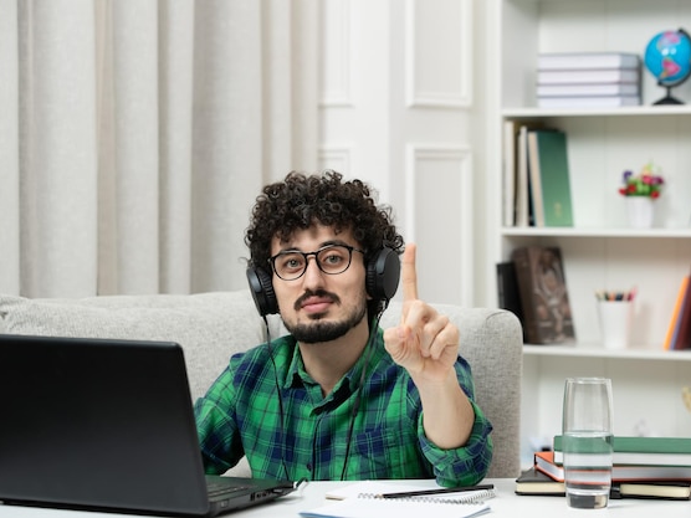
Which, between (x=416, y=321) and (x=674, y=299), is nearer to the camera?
(x=416, y=321)

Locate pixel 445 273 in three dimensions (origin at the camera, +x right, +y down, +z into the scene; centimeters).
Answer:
(30, 5, 363)

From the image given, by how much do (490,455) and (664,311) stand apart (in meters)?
2.20

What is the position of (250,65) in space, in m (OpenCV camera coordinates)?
(-0.25, -0.51, 3.20)

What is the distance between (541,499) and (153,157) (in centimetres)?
164

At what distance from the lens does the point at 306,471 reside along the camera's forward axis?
5.98 feet

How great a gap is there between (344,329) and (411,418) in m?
0.17

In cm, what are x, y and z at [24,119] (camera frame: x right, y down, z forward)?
(-69, -30, 260)

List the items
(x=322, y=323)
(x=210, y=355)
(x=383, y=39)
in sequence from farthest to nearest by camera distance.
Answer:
(x=383, y=39), (x=210, y=355), (x=322, y=323)

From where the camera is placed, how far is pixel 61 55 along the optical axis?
104 inches

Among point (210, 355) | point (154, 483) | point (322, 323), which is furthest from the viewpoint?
point (210, 355)

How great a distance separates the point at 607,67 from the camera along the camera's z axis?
3.57 meters

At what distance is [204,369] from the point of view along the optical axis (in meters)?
2.21

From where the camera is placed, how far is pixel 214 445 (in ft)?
6.23

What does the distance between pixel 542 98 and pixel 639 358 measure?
0.87 m

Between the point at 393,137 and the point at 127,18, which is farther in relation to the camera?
the point at 393,137

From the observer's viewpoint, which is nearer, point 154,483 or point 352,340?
point 154,483

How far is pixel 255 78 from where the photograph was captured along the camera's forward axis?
3.21 metres

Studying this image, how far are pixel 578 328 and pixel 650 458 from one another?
240 cm

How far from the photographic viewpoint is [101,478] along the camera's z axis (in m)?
1.38

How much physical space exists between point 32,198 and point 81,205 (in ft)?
0.35

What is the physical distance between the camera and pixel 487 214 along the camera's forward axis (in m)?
3.76

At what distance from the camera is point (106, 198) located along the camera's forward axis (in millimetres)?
2835
